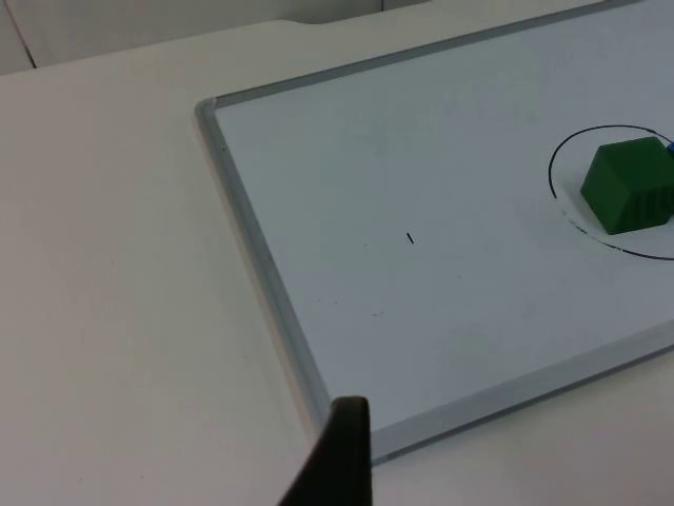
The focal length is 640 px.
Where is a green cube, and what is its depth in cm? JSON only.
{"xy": [629, 186], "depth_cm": 47.7}
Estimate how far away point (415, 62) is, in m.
0.669
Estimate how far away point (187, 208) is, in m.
0.544
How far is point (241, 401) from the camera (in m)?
0.427
